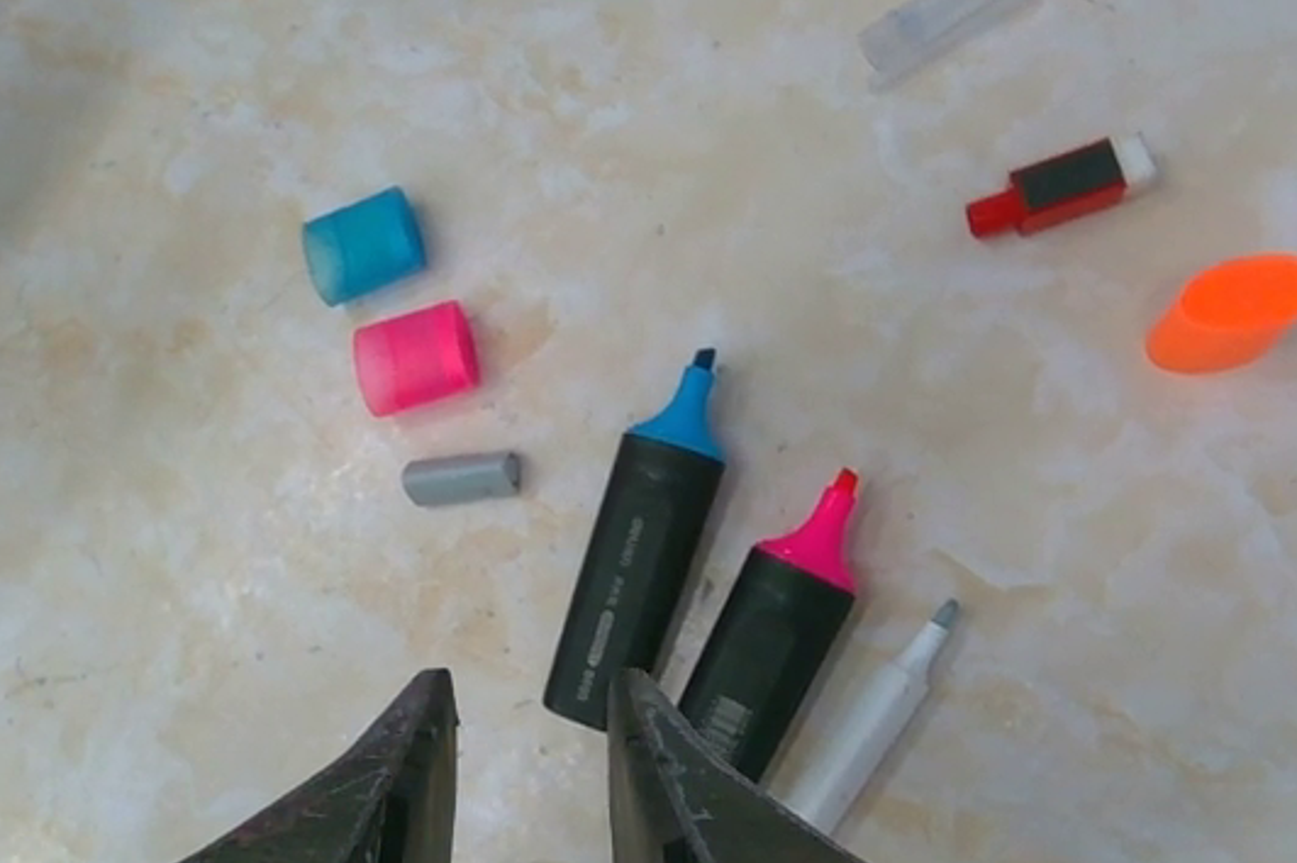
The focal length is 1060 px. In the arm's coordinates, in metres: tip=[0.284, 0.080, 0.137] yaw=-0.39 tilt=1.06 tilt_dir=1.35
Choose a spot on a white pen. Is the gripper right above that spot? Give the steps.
White pen: at (866, 737)
Going straight down, the gripper lands at: (686, 711)
Offset right in the picture ≈ 0.044 m
Offset up in the picture ≈ -0.006 m
Picture right, in the arm's axes = (cos(yaw), sin(yaw)) = (cos(-0.39), sin(-0.39)) = (0.925, -0.380)
Picture up, in the arm's axes = (-sin(yaw), cos(yaw)) = (0.380, 0.925)
Move = offset right × picture right + offset up × picture up = 0.044 × (0.925, -0.380) + (-0.006) × (0.380, 0.925) = (0.038, -0.022) m
Goal = tip + move = (0.284, 0.080) + (0.038, -0.022) = (0.322, 0.058) m
Distance to move = √(0.038² + (-0.022)²) = 0.044 m
Lined up (within 0.02 m)? 0.044 ≥ 0.02, so no
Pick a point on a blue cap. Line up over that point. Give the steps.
Blue cap: at (364, 240)
Going straight down, the gripper lands at: (686, 711)
Offset right in the picture ≈ -0.086 m
Offset up in the picture ≈ 0.131 m
Picture right, in the arm's axes = (cos(yaw), sin(yaw)) = (cos(-0.39), sin(-0.39)) = (0.925, -0.380)
Picture up, in the arm's axes = (-sin(yaw), cos(yaw)) = (0.380, 0.925)
Move = offset right × picture right + offset up × picture up = -0.086 × (0.925, -0.380) + 0.131 × (0.380, 0.925) = (-0.030, 0.154) m
Goal = tip + move = (0.284, 0.080) + (-0.030, 0.154) = (0.254, 0.234) m
Distance to move = √((-0.030)² + 0.154²) = 0.157 m
Lined up already (within 0.02 m)? 0.157 ≥ 0.02, so no
